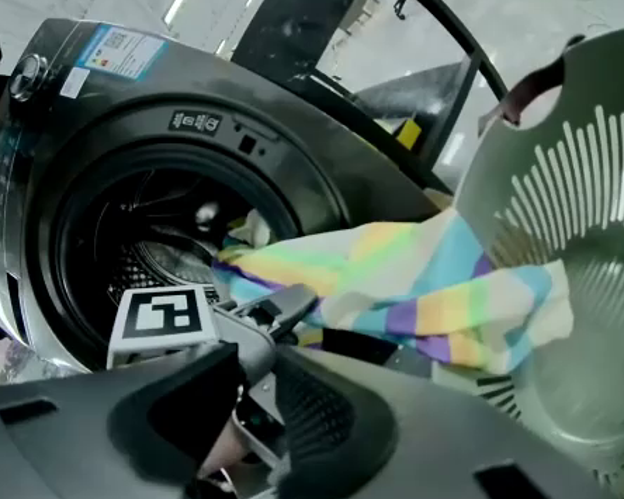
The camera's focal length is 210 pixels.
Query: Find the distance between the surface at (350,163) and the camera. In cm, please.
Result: Approx. 27.7 cm
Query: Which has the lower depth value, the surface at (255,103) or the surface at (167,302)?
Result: The surface at (167,302)
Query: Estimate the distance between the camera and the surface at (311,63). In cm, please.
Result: Approx. 32.3 cm
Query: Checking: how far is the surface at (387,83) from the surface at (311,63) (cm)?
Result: Approx. 66.7 cm
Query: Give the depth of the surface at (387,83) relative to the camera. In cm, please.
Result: Approx. 77.5 cm
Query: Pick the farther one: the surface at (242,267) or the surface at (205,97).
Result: The surface at (242,267)
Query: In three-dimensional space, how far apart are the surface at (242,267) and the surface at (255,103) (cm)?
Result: Approx. 21.7 cm
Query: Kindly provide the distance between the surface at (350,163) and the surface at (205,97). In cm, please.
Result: Approx. 19.6 cm
